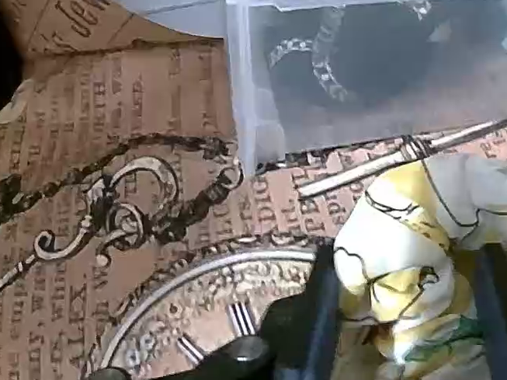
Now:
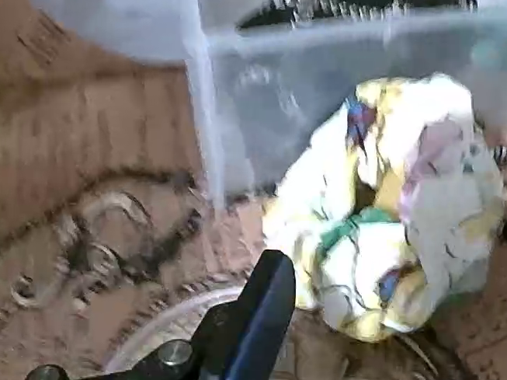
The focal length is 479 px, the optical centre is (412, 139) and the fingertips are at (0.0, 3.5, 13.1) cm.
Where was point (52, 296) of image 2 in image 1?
[74, 251]
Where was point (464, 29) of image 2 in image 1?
[496, 10]
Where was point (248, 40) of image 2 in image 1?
out of view
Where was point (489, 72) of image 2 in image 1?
out of view
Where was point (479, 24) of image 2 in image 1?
out of view
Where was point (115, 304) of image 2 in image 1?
[137, 261]
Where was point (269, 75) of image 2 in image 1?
[305, 45]
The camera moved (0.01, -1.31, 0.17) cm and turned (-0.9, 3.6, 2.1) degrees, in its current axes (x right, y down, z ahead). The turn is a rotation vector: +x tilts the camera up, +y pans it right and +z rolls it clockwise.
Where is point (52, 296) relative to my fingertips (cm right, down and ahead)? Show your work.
Same point in image 1: (74, 251)
Lens distortion: too large to triangulate
Depth by eye ≈ 12.7 cm
Right of the camera ≈ -12.8 cm
Down from the camera ≈ 5.6 cm
From the fingertips = (right, down, depth) - fingertips = (-12.8, 5.6, 12.7) - (0.0, 3.5, 13.1) = (-12.8, 2.1, -0.4) cm
Between the fingers? no
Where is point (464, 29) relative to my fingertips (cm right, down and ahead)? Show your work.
Same point in image 1: (496, 10)
Lens distortion: too large to triangulate
Depth by eye ≈ 16.1 cm
Right of the camera = (x - centre x) * depth / focal length = (464 - 412) * 16.1 / 479 = 1.7 cm
Down from the camera = (y - centre y) * depth / focal length = (29 - 139) * 16.1 / 479 = -3.7 cm
From the fingertips = (right, down, depth) - fingertips = (1.7, -3.7, 16.1) - (0.0, 3.5, 13.1) = (1.7, -7.2, 3.0) cm
Between the fingers? no
